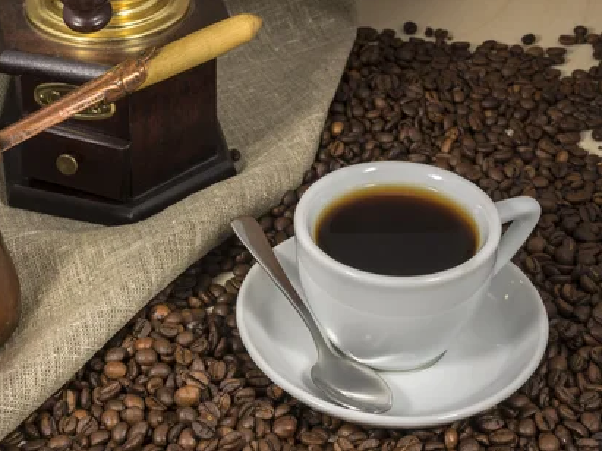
Operator: distance from the point at <532, 328> to the coffee grinder at pixel <94, 30>?
(A) 5 in
(B) 1 in
(C) 10 in
(D) 3 in
Robot: (C)
Operator: Please compute the straight-line distance between the white coffee cup at pixel <403, 302> and the white saucer at pixel <415, 393>.
(A) 1 in
(B) 7 in
(C) 4 in
(D) 2 in
Robot: (D)
Operator: The point at <202, 306> to the point at <440, 69>, how far?
(A) 10 in
(B) 5 in
(C) 2 in
Robot: (A)
Operator: What distance is the coffee grinder from the camera at?
(A) 36 in
(B) 19 in
Robot: (A)
Operator: Determine whether the white saucer is located at a distance greater than 60 in from the camera.
(A) No
(B) Yes
Robot: (A)
Operator: The white coffee cup or the point at <440, 69>: which one is nearer the camera?
(A) the white coffee cup
(B) the point at <440, 69>
Robot: (A)
